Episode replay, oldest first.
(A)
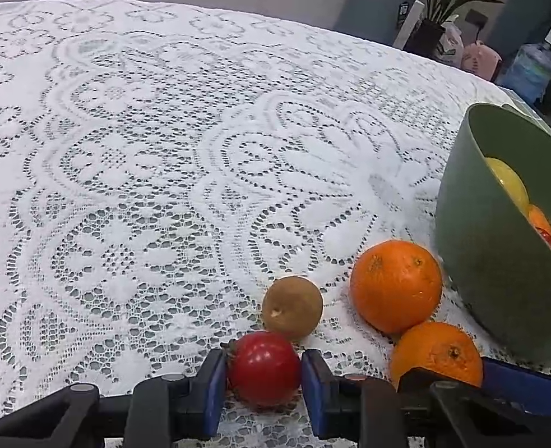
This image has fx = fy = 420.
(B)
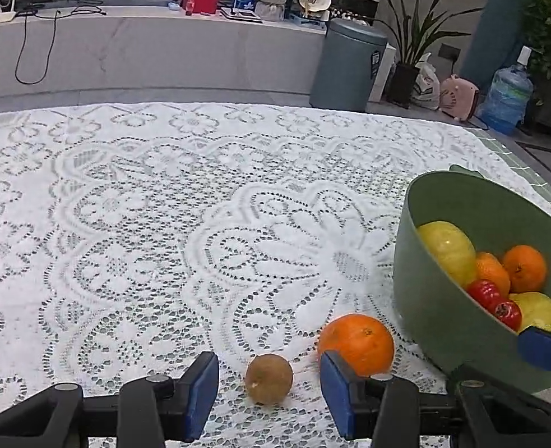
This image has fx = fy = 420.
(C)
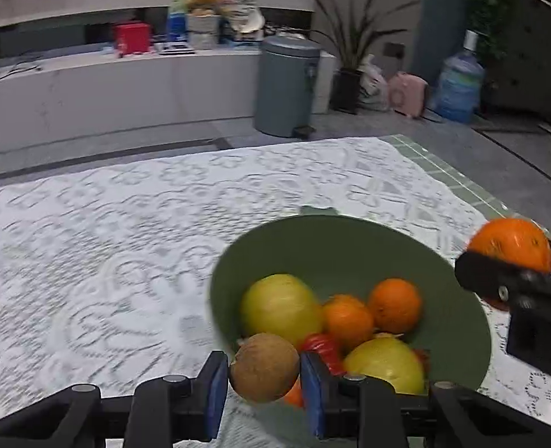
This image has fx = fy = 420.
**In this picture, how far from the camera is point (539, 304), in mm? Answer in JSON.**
{"result_mm": 111}

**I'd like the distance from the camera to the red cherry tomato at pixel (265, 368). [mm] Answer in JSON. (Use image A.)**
{"result_mm": 137}

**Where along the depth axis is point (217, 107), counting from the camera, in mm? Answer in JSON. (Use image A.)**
{"result_mm": 295}

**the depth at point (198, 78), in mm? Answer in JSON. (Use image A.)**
{"result_mm": 318}

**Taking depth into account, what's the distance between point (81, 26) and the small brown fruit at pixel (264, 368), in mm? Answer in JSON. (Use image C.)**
{"result_mm": 1899}

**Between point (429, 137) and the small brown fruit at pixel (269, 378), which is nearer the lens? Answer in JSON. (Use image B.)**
{"result": "small brown fruit at pixel (269, 378)"}

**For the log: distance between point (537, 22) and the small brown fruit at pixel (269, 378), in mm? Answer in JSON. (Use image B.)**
{"result_mm": 2918}

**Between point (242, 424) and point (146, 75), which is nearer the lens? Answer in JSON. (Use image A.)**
{"result": "point (242, 424)"}

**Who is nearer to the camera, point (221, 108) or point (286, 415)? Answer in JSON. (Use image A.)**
{"result": "point (286, 415)"}

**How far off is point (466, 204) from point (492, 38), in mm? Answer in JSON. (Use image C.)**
{"result_mm": 2314}

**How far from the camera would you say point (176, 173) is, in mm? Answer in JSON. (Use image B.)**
{"result_mm": 387}

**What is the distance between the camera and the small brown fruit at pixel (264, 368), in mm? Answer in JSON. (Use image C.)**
{"result_mm": 139}

